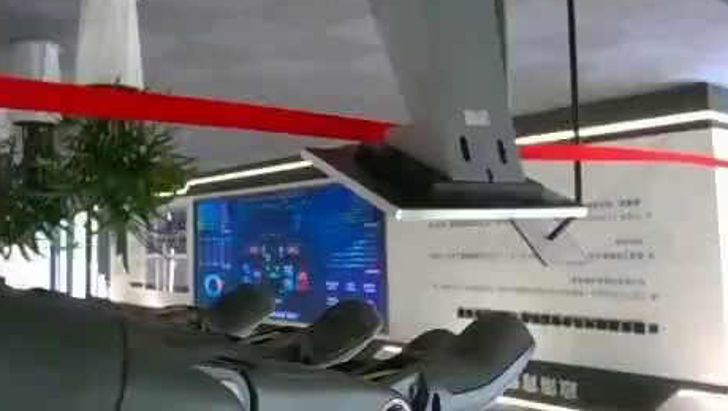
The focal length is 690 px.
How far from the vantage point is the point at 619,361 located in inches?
202.80

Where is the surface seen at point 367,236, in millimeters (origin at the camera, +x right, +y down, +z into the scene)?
(29, 314, 7158)

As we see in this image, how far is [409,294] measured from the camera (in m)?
6.733

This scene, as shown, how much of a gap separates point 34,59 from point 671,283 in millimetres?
4332

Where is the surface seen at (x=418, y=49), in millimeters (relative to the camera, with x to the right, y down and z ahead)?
(100, -291, 1270)

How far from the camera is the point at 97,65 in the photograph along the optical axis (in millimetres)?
2630

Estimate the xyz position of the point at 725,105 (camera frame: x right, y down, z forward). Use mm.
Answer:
(2552, -717, 4934)

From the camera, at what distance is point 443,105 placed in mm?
1239

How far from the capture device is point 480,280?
20.081 feet

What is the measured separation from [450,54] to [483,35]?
0.356ft

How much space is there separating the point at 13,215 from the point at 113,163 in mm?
825

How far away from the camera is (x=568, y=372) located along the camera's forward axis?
17.924ft

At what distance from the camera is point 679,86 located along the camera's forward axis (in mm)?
4908

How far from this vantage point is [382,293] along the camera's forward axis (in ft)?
22.950

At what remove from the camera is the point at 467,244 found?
6223 mm
